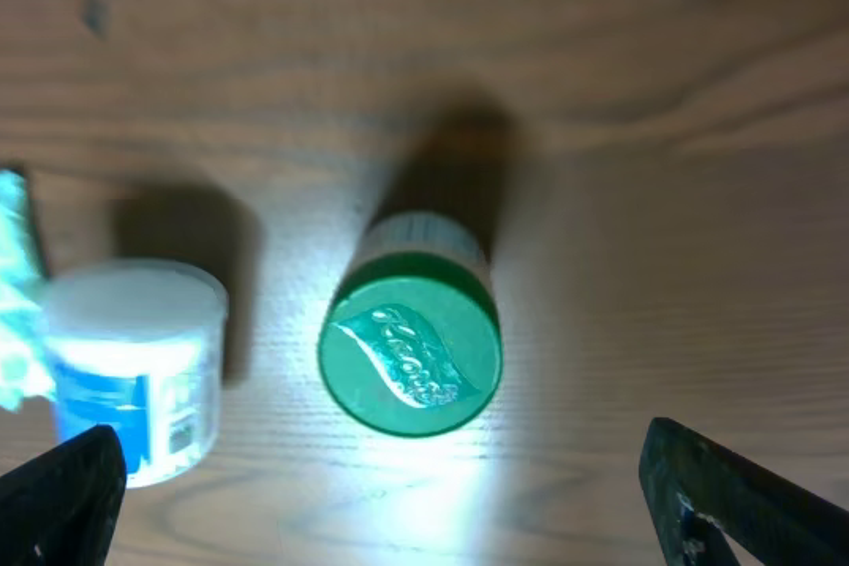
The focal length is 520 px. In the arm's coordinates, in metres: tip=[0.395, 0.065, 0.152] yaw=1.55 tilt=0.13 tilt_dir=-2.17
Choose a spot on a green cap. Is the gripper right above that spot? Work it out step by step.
Green cap: pixel (411, 331)
Going straight down, the gripper lands at: (401, 306)
Gap right in the image ≈ 0.004 m
Gap up in the image ≈ -0.009 m
Image right, in the arm's axes = (cos(yaw), sin(yaw)) = (cos(1.55), sin(1.55)) = (0.021, 1.000)
Image up, in the arm's axes = (-sin(yaw), cos(yaw)) = (-1.000, 0.021)
Move = gap right * image right + gap up * image up = 0.004 * (0.021, 1.000) + (-0.009) * (-1.000, 0.021) = (0.009, 0.004) m
New position = tip + move = (0.395, 0.065) + (0.009, 0.004) = (0.404, 0.069) m
Distance to move = sqrt(0.009^2 + 0.004^2) = 0.010 m
Lined up (within 0.02 m)? 0.010 < 0.02, so yes
